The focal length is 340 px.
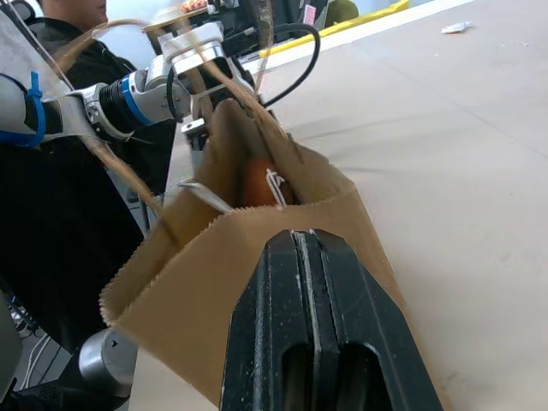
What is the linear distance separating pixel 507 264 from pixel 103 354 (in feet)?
1.262

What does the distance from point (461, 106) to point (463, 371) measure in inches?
12.34

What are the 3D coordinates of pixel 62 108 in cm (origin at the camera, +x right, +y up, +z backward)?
(-25.0, 11.8, -39.9)

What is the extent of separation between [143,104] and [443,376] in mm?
380

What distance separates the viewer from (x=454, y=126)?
0.360m

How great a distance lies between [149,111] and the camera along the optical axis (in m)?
0.395

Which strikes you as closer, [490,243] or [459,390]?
[459,390]

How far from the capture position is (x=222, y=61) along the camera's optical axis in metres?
0.292

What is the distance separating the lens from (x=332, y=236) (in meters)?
0.082

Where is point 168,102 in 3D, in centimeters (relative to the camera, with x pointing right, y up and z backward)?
(-11.5, 11.7, -37.6)

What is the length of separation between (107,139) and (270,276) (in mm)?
427

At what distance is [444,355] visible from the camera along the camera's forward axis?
0.619 ft

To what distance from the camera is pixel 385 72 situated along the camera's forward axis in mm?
531

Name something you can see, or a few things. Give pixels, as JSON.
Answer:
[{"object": "brown plush toy", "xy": [257, 183]}]

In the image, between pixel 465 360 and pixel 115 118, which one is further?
pixel 115 118

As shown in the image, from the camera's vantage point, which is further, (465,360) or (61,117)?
(61,117)

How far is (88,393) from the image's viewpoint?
0.353 meters

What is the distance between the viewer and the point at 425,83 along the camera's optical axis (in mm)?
463
